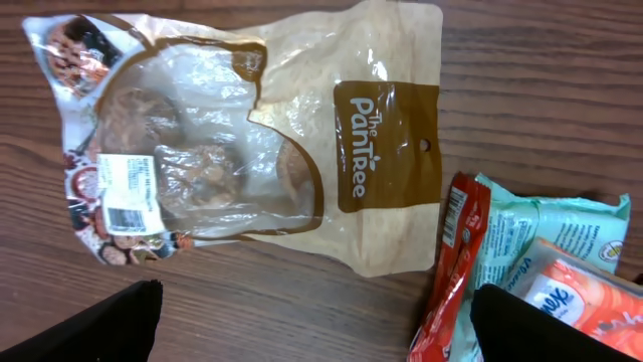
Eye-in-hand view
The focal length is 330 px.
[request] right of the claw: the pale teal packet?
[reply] yes
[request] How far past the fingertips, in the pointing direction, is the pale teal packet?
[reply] 2.6 inches
